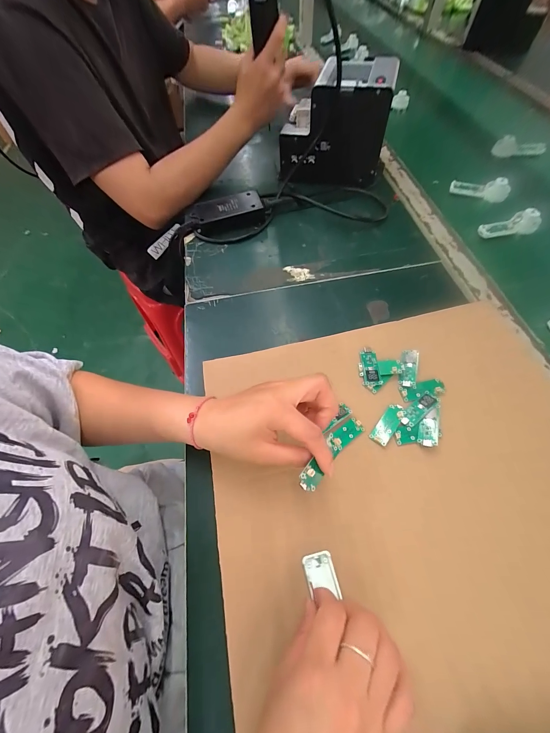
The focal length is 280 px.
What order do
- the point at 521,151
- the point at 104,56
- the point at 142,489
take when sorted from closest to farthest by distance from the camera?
1. the point at 142,489
2. the point at 104,56
3. the point at 521,151

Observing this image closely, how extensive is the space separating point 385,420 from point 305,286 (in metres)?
0.23

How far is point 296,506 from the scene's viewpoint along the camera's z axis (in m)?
0.28

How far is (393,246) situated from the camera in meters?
0.46

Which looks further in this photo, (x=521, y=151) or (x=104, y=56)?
(x=521, y=151)

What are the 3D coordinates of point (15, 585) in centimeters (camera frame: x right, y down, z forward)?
(-13.6, 11.5, 14.8)

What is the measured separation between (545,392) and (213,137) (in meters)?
0.61

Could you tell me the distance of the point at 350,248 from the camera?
0.46m

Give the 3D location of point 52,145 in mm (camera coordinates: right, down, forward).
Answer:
(-340, -338, 432)

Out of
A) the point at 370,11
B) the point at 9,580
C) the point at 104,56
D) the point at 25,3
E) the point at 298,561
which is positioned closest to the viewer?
the point at 9,580

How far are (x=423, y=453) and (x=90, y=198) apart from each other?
716 mm

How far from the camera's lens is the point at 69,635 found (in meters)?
0.16

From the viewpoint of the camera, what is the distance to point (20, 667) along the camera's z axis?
0.14 metres

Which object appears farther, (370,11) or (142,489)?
(370,11)

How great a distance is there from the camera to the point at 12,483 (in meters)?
0.17

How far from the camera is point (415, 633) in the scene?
240 mm

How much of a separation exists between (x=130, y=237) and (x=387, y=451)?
687 mm

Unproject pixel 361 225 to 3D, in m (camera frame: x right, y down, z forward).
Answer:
(0.144, -0.237, 0.473)

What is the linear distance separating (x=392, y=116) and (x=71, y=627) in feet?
3.31

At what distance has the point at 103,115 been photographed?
0.41 meters

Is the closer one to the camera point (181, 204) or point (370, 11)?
point (181, 204)

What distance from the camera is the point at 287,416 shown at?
22.2 cm

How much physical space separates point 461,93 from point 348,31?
40.3cm
